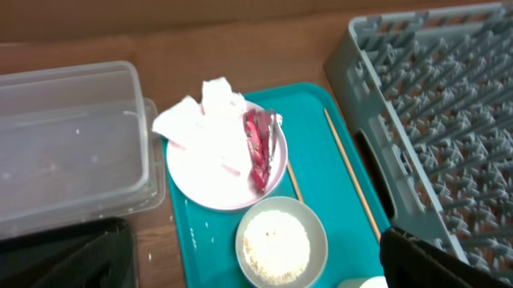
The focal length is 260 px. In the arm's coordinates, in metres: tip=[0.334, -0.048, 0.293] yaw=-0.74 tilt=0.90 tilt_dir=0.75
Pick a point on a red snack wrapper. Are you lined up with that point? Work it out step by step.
Red snack wrapper: pixel (260, 123)
Spot straight below the gripper: (232, 257)
Offset right in the picture ≈ 0.033 m
Offset up in the picture ≈ 0.197 m
Picture right, in the arm's axes = (cos(yaw), sin(yaw)) = (cos(-0.74), sin(-0.74)) = (0.738, -0.674)
Picture up, in the arm's axes = (-sin(yaw), cos(yaw)) = (0.674, 0.738)
Move = offset right · picture right + offset up · picture up = 0.033 · (0.738, -0.674) + 0.197 · (0.674, 0.738) = (0.157, 0.123) m
New position = tip + move = (0.334, -0.048) + (0.157, 0.123) = (0.491, 0.075) m
Length of the move = √(0.157² + 0.123²) = 0.199 m
Lined up (within 0.02 m)? 0.199 ≥ 0.02, so no
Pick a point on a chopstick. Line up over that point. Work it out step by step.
Chopstick: pixel (332, 126)
Spot straight below the gripper: (232, 257)
Offset right in the picture ≈ 0.163 m
Offset up in the picture ≈ 0.214 m
Picture right, in the arm's axes = (cos(yaw), sin(yaw)) = (cos(-0.74), sin(-0.74)) = (0.738, -0.674)
Picture up, in the arm's axes = (-sin(yaw), cos(yaw)) = (0.674, 0.738)
Move = offset right · picture right + offset up · picture up = 0.163 · (0.738, -0.674) + 0.214 · (0.674, 0.738) = (0.265, 0.048) m
New position = tip + move = (0.334, -0.048) + (0.265, 0.048) = (0.599, 0.000) m
Length of the move = √(0.265² + 0.048²) = 0.269 m
Already lined up (within 0.02 m)? 0.269 ≥ 0.02, so no
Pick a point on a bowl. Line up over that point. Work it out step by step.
Bowl: pixel (284, 204)
Spot straight below the gripper: (232, 257)
Offset right in the picture ≈ 0.068 m
Offset up in the picture ≈ 0.071 m
Picture right, in the arm's axes = (cos(yaw), sin(yaw)) = (cos(-0.74), sin(-0.74)) = (0.738, -0.674)
Picture up, in the arm's axes = (-sin(yaw), cos(yaw)) = (0.674, 0.738)
Move = offset right · picture right + offset up · picture up = 0.068 · (0.738, -0.674) + 0.071 · (0.674, 0.738) = (0.098, 0.007) m
New position = tip + move = (0.334, -0.048) + (0.098, 0.007) = (0.432, -0.041) m
Length of the move = √(0.098² + 0.007²) = 0.098 m
Already lined up (within 0.02 m)? 0.098 ≥ 0.02, so no
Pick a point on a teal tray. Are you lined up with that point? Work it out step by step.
Teal tray: pixel (300, 100)
Spot straight below the gripper: (232, 257)
Offset right in the picture ≈ 0.109 m
Offset up in the picture ≈ 0.268 m
Picture right, in the arm's axes = (cos(yaw), sin(yaw)) = (cos(-0.74), sin(-0.74)) = (0.738, -0.674)
Picture up, in the arm's axes = (-sin(yaw), cos(yaw)) = (0.674, 0.738)
Move = offset right · picture right + offset up · picture up = 0.109 · (0.738, -0.674) + 0.268 · (0.674, 0.738) = (0.261, 0.124) m
New position = tip + move = (0.334, -0.048) + (0.261, 0.124) = (0.595, 0.076) m
Length of the move = √(0.261² + 0.124²) = 0.289 m
Lined up (within 0.02 m)? 0.289 ≥ 0.02, so no
